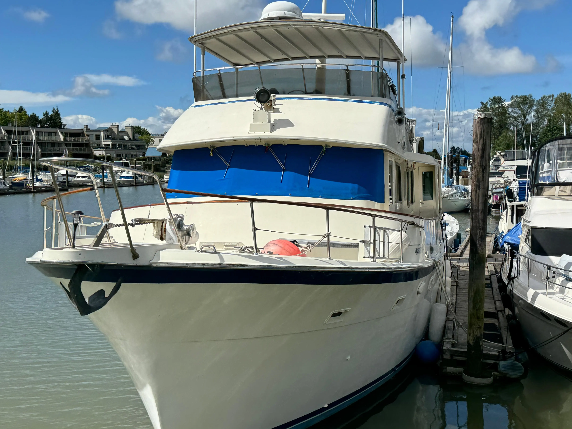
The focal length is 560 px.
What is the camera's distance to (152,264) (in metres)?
4.44

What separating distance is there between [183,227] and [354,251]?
2.00 meters

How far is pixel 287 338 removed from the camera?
5.36 meters

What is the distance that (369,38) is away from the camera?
828 centimetres

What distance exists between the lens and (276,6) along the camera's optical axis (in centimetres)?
933

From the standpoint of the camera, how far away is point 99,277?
14.6ft

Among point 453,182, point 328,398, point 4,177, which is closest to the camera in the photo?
point 328,398

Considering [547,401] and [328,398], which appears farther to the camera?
[547,401]

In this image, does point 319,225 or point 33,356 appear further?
point 33,356

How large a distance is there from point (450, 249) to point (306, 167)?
10.2m

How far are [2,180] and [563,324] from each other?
63291 millimetres

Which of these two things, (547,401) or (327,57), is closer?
(547,401)

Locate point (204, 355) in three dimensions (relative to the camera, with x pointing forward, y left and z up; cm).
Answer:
(508, 74, -127)

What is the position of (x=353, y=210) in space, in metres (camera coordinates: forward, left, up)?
(5.58, -0.68, 0.04)

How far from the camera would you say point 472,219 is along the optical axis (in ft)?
25.3

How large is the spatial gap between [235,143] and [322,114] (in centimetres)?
121

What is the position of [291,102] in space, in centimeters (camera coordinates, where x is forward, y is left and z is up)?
(761, -7, 151)

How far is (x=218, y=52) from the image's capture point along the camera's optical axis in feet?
30.8

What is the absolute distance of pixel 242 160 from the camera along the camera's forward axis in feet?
23.8

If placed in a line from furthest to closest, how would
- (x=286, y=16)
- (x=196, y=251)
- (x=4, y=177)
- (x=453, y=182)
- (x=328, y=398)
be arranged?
(x=4, y=177) → (x=453, y=182) → (x=286, y=16) → (x=328, y=398) → (x=196, y=251)

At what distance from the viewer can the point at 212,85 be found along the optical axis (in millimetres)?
8475

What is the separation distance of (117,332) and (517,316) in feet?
23.2

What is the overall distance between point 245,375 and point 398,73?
6168 mm
